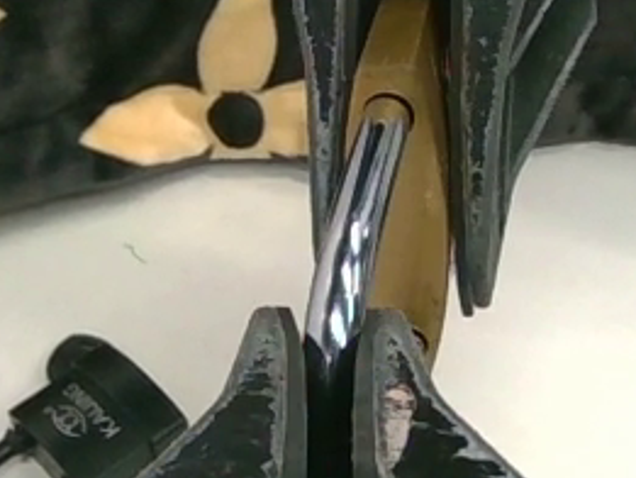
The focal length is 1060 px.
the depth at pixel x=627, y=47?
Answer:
54.4 centimeters
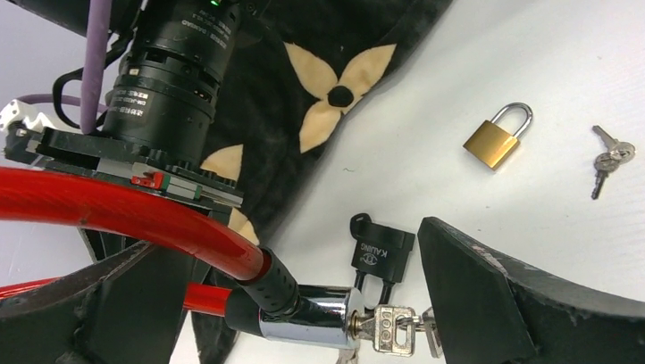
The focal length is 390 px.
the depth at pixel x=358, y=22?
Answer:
40.2 centimeters
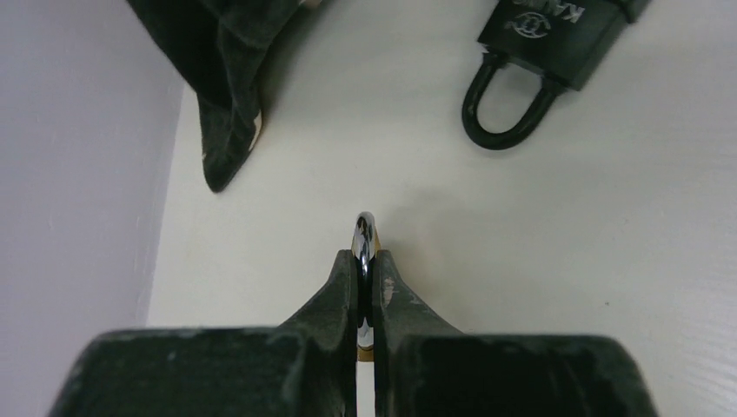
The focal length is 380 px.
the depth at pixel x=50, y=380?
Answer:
42.4 centimeters
